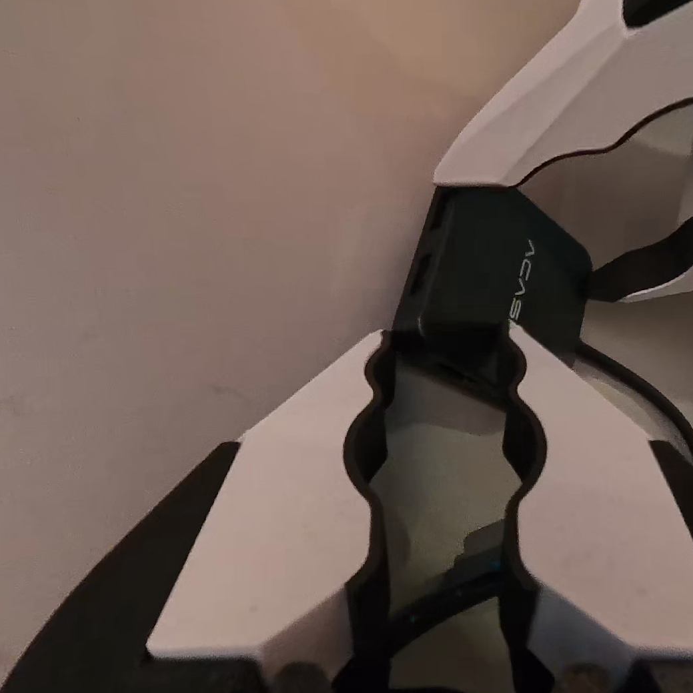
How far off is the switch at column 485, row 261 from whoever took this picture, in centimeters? That's 14.8 centimeters.
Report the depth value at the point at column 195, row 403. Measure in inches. Looks like 5.4 inches.
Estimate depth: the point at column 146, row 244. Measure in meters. Looks like 0.143 meters.
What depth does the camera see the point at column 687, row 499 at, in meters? The camera is 0.072 meters from the point at column 687, row 499.
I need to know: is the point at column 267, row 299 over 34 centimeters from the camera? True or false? False
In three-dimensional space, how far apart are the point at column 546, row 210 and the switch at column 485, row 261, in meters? Around 0.057 meters.
